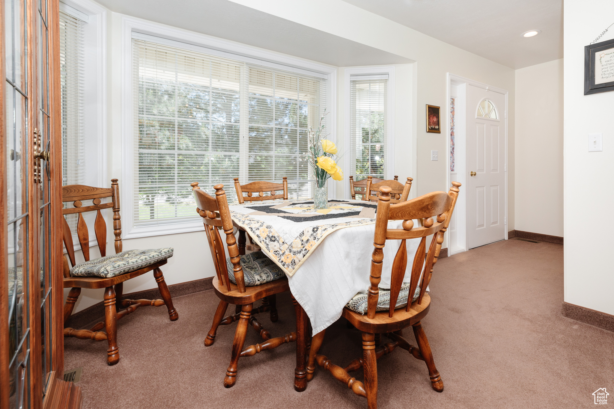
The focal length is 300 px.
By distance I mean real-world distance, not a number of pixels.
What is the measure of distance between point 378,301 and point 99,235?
1935 millimetres

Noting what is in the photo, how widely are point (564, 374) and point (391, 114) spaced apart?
283 centimetres

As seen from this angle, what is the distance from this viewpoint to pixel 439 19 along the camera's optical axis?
3.12 m

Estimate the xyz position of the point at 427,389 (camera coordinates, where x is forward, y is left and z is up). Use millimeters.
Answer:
(1410, -566, -869)

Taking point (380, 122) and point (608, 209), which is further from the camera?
point (380, 122)

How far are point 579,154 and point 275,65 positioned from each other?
106 inches

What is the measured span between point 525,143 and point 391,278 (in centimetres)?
483

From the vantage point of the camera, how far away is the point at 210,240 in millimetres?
1510

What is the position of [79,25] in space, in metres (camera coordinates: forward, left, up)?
(2.14, 1.62, 1.28)

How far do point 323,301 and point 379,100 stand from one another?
2991 mm

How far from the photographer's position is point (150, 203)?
2564mm

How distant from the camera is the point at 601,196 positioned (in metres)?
1.97

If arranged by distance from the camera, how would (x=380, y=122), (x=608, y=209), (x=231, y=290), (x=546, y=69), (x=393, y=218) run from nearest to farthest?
(x=393, y=218) < (x=231, y=290) < (x=608, y=209) < (x=380, y=122) < (x=546, y=69)

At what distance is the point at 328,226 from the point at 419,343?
70cm

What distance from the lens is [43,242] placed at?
3.27 feet

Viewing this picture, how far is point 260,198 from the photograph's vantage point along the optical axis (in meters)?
2.60

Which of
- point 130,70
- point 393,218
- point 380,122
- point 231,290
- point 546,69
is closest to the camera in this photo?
point 393,218

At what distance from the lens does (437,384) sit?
54.7 inches

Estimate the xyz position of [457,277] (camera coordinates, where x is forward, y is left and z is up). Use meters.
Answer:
(2.97, -1.49, -0.73)

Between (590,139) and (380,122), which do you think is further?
(380,122)

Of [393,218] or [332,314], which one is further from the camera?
[332,314]

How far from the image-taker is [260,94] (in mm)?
3074

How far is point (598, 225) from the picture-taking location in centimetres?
199
